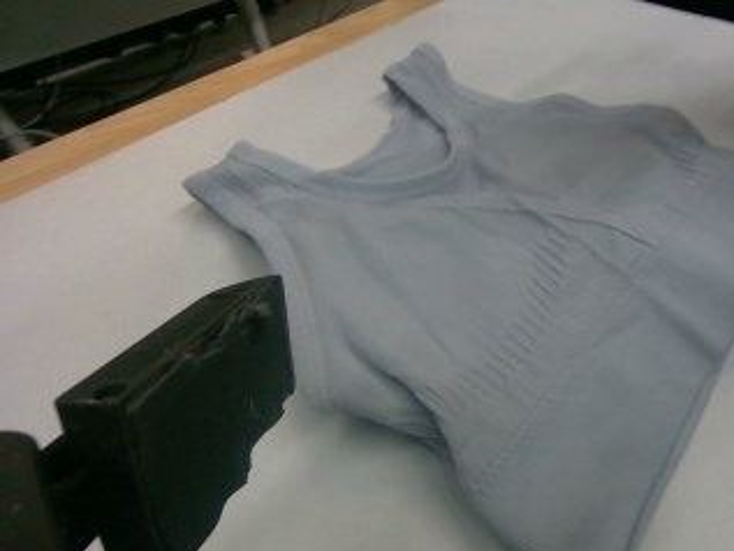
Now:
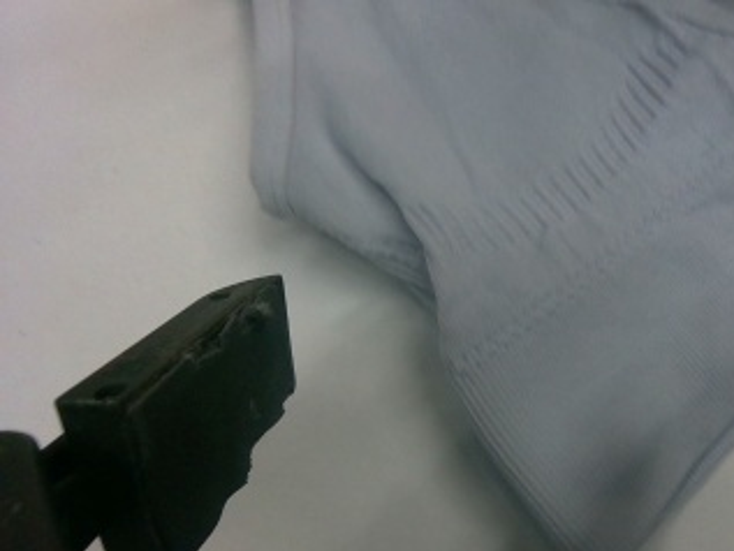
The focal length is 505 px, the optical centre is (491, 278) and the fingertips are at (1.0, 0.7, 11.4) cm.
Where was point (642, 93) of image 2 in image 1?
[546, 270]
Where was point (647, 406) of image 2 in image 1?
[599, 482]
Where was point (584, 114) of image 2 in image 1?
[513, 293]
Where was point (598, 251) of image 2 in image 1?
[543, 387]
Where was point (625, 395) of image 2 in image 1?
[583, 479]
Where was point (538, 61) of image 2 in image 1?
[474, 262]
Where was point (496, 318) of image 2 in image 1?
[491, 450]
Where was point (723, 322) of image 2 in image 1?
[633, 414]
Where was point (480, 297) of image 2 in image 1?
[477, 438]
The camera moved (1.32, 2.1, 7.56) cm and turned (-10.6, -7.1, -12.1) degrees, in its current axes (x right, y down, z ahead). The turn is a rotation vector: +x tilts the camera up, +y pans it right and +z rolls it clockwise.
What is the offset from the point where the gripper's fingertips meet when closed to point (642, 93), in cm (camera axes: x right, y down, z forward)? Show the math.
Same point in image 1: (546, 270)
Lens distortion: small
Without the rotation = (546, 270) rotated by (10.6, 7.1, 12.1) degrees = (622, 194)
Parallax in y = 194 − 93 = 101 px
Pixels from centre = 194 − 278 = -84 px
Depth = (focal length × move down − pixels from centre × move ahead) ÷ parallax = (505 × 2.1 − (-84) × 7.56) ÷ 101 = (1060.5 − (-635.04)) ÷ 101 = 1695.54 ÷ 101 = 16.8 cm
Right of the camera = (x − centre x) × depth ÷ focal length = (642 − 491) × 16.8 ÷ 505 = 5.0 cm
Down from the camera = (y − centre y) × depth ÷ focal length = (93 − 278) × 16.8 ÷ 505 = -6.2 cm
Offset = (right, down, depth) − fingertips = (5.0, -6.2, 16.8) − (1.0, 0.7, 11.4) = (4.0, -6.9, 5.4) cm
Would the fingertips close on that exact spot? no
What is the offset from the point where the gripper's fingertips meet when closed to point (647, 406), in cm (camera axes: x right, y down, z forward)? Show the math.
Same point in image 1: (599, 482)
Lens distortion: small
Without the rotation = (599, 482) rotated by (10.6, 7.1, 12.1) degrees = (623, 408)
Parallax in x = 623 − 647 = -24 px
Pixels from centre = 623 − 491 = 132 px
Depth = (focal length × move right − pixels from centre × move ahead) ÷ parallax = (505 × 1.32 − 132 × 7.56) ÷ (-24) = (666.6 − 997.92) ÷ (-24) = -331.32 ÷ (-24) = 13.8 cm
Right of the camera = (x − centre x) × depth ÷ focal length = (647 − 491) × 13.8 ÷ 505 = 4.3 cm
Down from the camera = (y − centre y) × depth ÷ focal length = (406 − 278) × 13.8 ÷ 505 = 3.5 cm
Offset = (right, down, depth) − fingertips = (4.3, 3.5, 13.8) − (1.0, 0.7, 11.4) = (3.3, 2.8, 2.4) cm
Would the fingertips close on that exact spot? no
